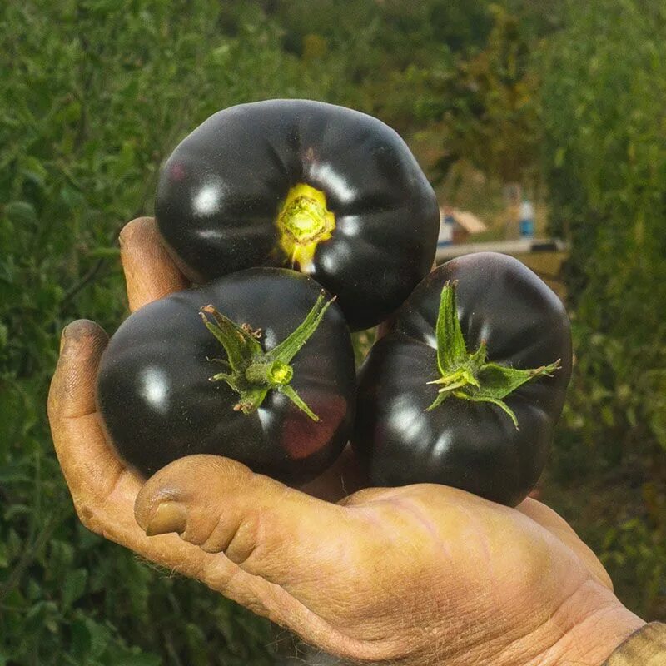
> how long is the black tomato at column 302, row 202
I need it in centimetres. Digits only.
8.2
